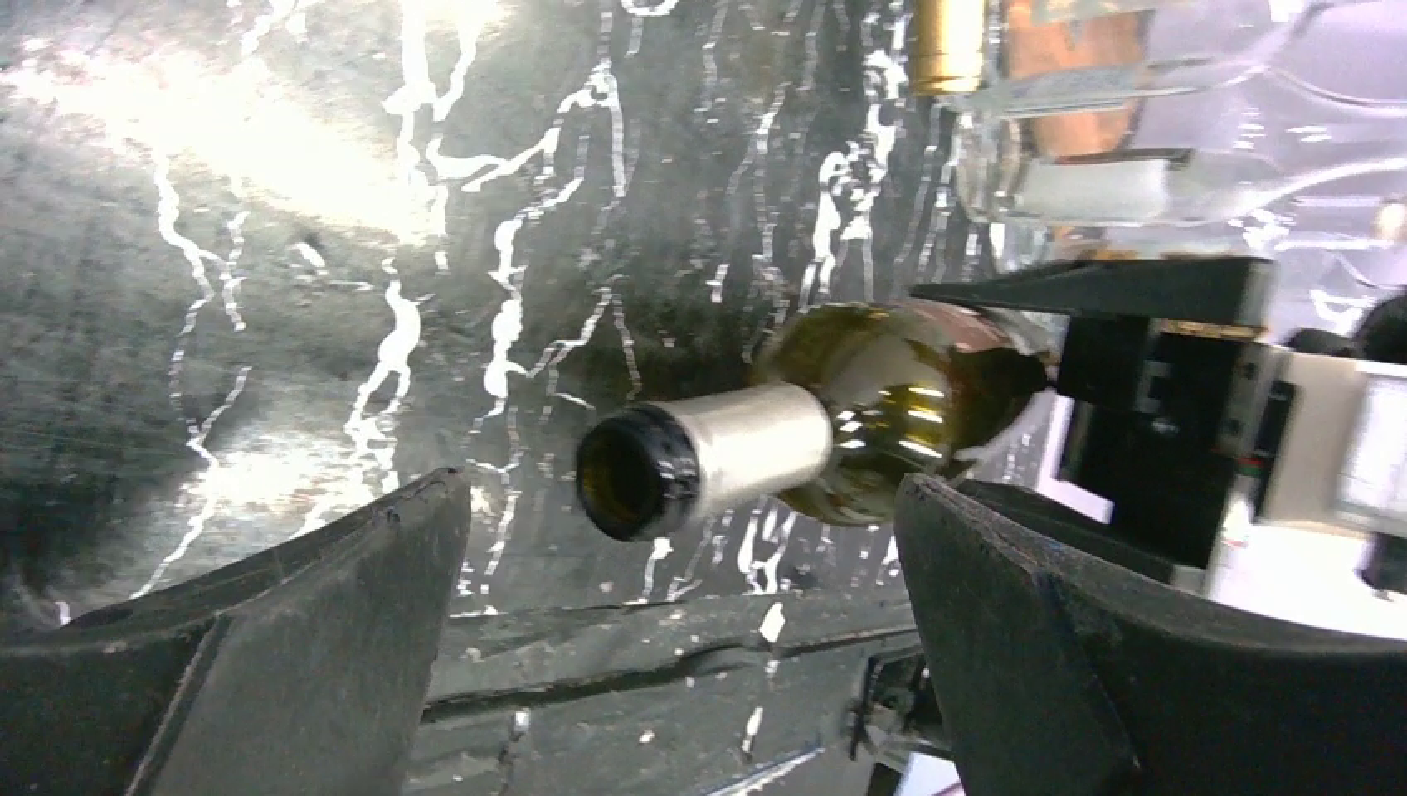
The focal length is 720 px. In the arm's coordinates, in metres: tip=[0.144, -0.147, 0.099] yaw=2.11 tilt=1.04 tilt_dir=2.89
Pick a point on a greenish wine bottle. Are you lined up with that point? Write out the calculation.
Greenish wine bottle: pixel (891, 388)
Spot straight below the gripper: (679, 490)
Gap right in the image ~ 0.087 m
Gap up in the image ~ 0.009 m
Image right, in the arm's axes = (cos(yaw), sin(yaw)) = (cos(2.11), sin(2.11)) = (-0.513, 0.858)
Image up, in the arm's axes = (-sin(yaw), cos(yaw)) = (-0.858, -0.513)
Move = gap right * image right + gap up * image up = 0.087 * (-0.513, 0.858) + 0.009 * (-0.858, -0.513) = (-0.052, 0.070) m
Target = tip + move = (0.144, -0.147) + (-0.052, 0.070) = (0.092, -0.077) m
Distance to move = sqrt((-0.052)**2 + 0.070**2) = 0.087 m
Lined up (within 0.02 m)? 0.087 >= 0.02, so no
